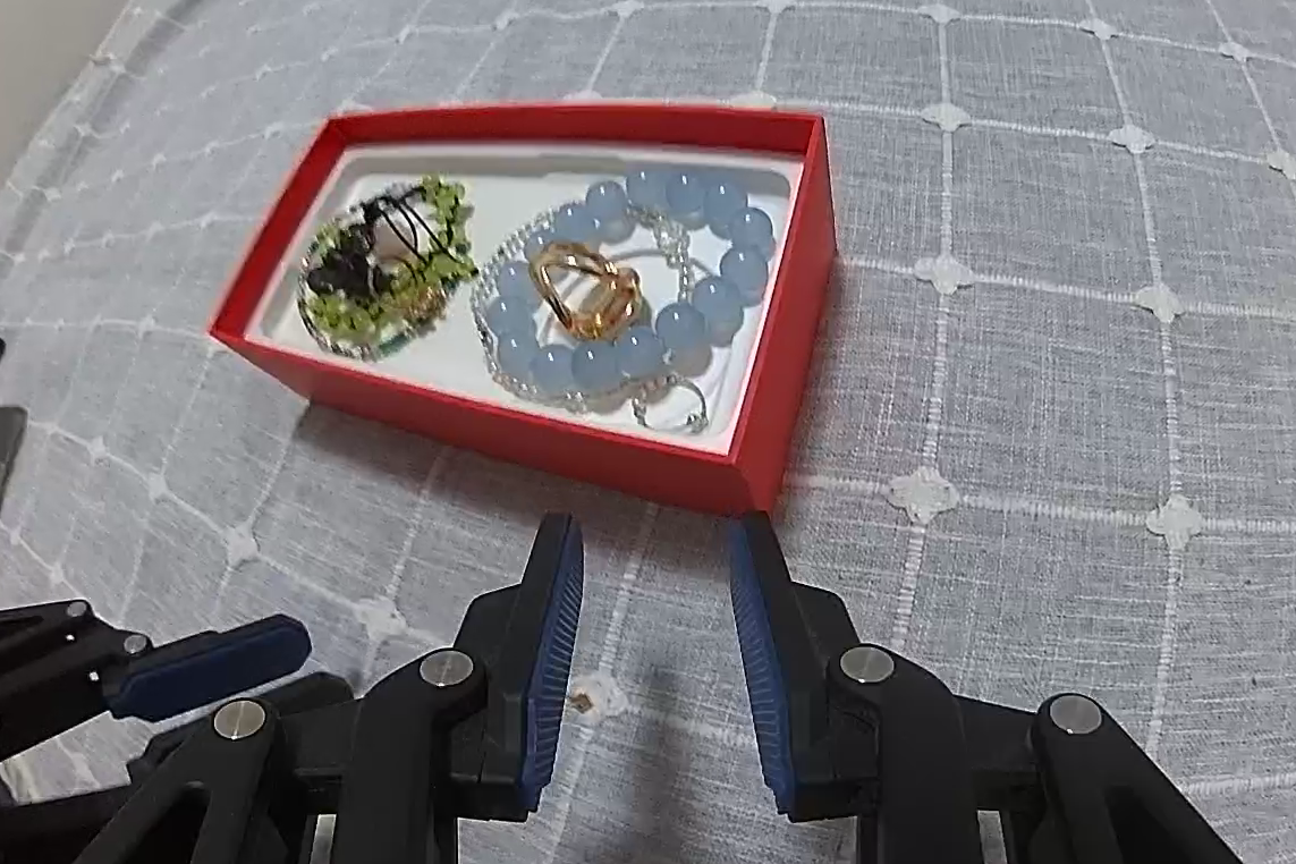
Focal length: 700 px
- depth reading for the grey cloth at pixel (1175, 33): 18.8 centimetres
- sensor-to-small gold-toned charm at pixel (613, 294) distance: 14.9 centimetres
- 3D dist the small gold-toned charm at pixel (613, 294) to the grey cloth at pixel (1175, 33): 23.4 centimetres
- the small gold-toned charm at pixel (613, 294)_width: 1.9 centimetres
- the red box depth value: 12.2 centimetres
